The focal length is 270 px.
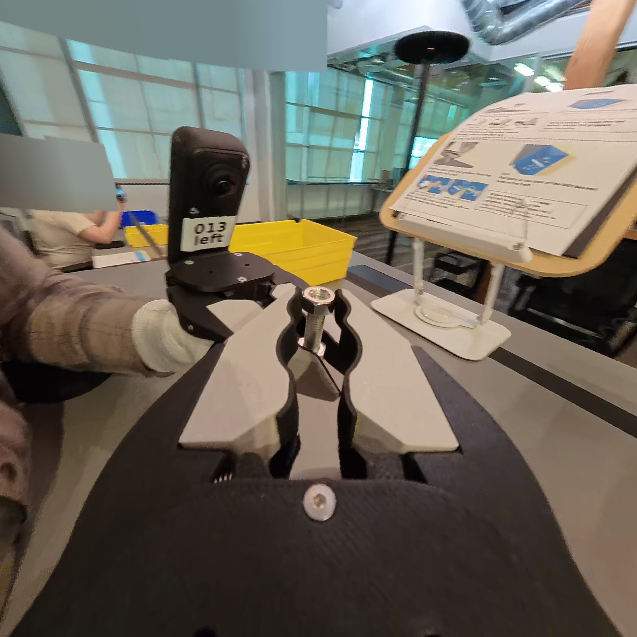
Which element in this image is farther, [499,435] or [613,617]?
[613,617]

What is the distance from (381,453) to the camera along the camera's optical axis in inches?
2.65

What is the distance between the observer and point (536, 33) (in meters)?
2.77

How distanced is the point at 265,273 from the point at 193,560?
6.93 inches

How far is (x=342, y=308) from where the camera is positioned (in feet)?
0.39

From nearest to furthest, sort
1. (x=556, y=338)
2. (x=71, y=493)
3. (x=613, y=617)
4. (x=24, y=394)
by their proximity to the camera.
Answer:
(x=613, y=617)
(x=71, y=493)
(x=24, y=394)
(x=556, y=338)

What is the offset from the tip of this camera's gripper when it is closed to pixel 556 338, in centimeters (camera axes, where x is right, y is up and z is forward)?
(44.1, -5.3, 34.4)

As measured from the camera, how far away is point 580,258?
1.057 feet

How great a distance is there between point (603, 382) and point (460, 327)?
0.20 metres

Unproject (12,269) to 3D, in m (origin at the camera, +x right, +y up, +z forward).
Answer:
(-0.324, 0.052, 0.283)

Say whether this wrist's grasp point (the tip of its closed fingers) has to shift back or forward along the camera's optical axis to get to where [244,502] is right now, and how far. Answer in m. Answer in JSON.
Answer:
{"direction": "back", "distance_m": 0.103}

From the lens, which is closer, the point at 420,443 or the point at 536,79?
the point at 420,443

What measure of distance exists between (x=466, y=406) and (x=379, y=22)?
4070mm

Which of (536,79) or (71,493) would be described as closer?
(71,493)

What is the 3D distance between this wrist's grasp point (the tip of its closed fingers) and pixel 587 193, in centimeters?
42.6

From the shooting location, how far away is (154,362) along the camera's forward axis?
0.26m

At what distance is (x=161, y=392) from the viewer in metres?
0.34

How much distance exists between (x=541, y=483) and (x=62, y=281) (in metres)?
0.57

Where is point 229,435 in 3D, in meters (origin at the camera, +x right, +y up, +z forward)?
(-0.022, -0.028, 0.065)

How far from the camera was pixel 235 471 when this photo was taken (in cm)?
6.3

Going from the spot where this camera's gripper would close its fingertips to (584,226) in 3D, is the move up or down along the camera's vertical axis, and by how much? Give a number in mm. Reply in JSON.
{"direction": "up", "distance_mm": 100}

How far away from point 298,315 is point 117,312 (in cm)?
24.8

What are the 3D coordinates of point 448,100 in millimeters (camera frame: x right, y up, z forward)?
(2051, 3447, 4230)

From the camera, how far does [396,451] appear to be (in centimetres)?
6.3

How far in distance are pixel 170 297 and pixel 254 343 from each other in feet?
0.36

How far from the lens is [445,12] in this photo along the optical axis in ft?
7.74

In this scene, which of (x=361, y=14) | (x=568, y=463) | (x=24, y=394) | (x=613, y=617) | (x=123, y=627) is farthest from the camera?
(x=361, y=14)
